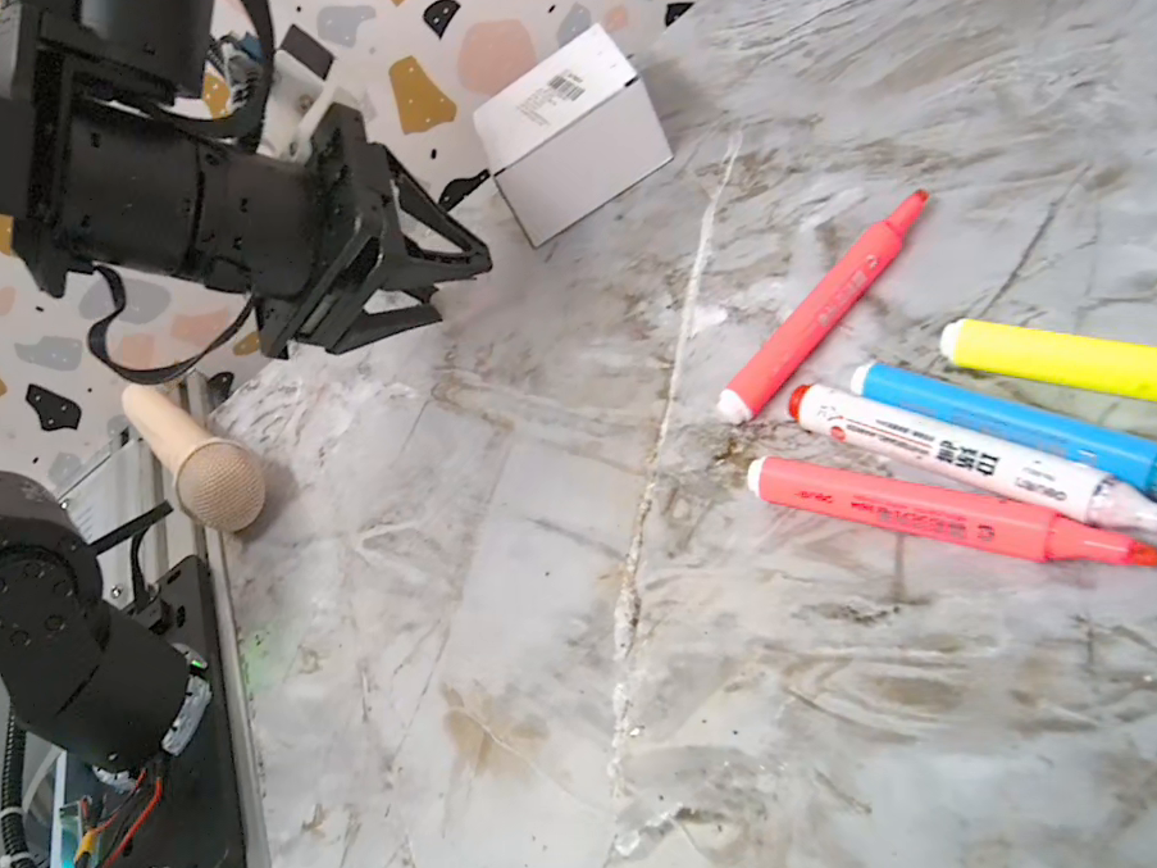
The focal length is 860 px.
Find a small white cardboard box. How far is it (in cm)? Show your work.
Position in the image: (565, 128)
Opposite edges: (496, 180), (643, 86)
Span in the image = sqrt((643 - 496)**2 + (180 - 86)**2) = 174 px
True span ~ 9.0 cm
Distance = focal length * true span / span in the image = 860 * 9.0 / 174 = 44.5 cm
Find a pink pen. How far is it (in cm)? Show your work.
Position in the image: (874, 251)
Opposite edges: (724, 420), (926, 193)
Span in the image = sqrt((926 - 724)**2 + (420 - 193)**2) = 304 px
True span ~ 12.5 cm
Distance = focal length * true span / span in the image = 860 * 12.5 / 304 = 35.4 cm
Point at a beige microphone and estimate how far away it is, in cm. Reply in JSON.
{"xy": [215, 476], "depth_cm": 48.1}
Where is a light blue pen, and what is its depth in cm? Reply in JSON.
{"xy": [1121, 454], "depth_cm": 25.1}
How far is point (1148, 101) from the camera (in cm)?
33.3
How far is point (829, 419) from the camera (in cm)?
31.1
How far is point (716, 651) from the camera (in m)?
0.30
